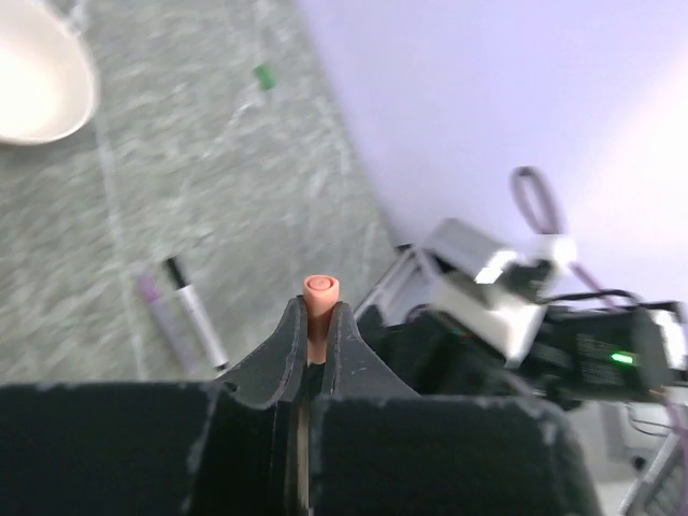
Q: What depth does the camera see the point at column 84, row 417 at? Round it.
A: ~3 centimeters
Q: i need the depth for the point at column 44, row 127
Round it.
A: ~31 centimeters
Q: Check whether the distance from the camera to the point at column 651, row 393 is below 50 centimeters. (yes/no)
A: Yes
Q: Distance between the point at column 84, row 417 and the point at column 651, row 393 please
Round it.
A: ~29 centimeters
